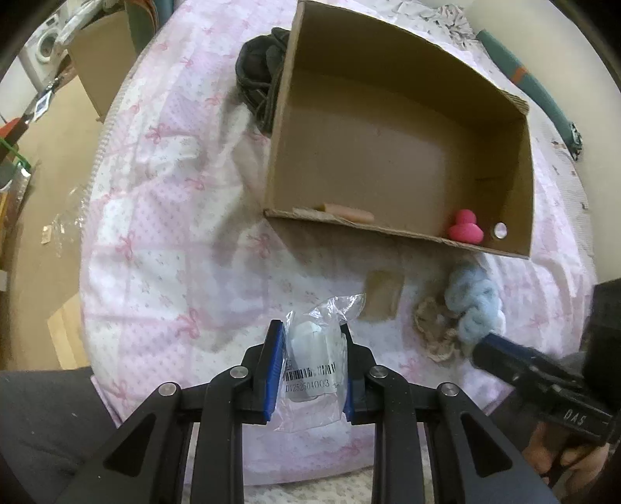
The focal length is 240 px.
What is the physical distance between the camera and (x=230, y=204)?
0.20 metres

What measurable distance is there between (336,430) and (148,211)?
24.7 cm

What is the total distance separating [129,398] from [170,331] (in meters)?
0.07

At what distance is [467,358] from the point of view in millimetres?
212

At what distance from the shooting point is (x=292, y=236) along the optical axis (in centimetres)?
20.6

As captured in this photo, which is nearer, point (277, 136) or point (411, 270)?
point (277, 136)

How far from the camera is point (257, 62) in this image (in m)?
0.20

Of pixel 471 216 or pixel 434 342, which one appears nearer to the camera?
pixel 434 342

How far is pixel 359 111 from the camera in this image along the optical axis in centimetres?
22.1

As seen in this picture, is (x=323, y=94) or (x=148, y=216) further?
(x=323, y=94)

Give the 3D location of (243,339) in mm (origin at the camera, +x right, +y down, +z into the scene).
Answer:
(-51, 61, 179)

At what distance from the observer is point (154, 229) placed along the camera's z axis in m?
0.17

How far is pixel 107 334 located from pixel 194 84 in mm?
300

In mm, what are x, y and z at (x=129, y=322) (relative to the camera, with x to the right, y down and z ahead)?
(-148, 49, 154)

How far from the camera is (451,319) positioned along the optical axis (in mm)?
213

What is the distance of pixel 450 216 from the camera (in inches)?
10.09

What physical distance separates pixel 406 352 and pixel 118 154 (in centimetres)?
38.7
